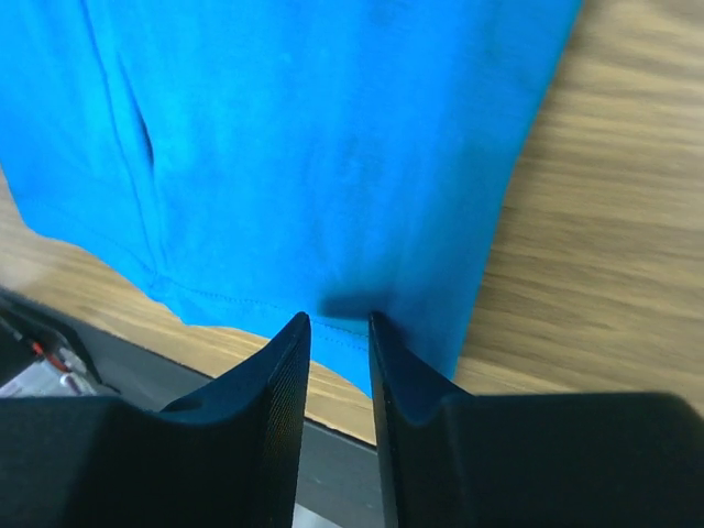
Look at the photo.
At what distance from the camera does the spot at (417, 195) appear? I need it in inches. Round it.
4 inches.

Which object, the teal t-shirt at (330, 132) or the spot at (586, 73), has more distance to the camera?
The teal t-shirt at (330, 132).

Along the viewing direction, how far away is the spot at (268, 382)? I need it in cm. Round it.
9 centimeters.

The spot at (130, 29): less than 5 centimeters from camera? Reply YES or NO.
NO.

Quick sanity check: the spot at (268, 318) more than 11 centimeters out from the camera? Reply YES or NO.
YES.

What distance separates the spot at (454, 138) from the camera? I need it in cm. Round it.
10 centimeters.

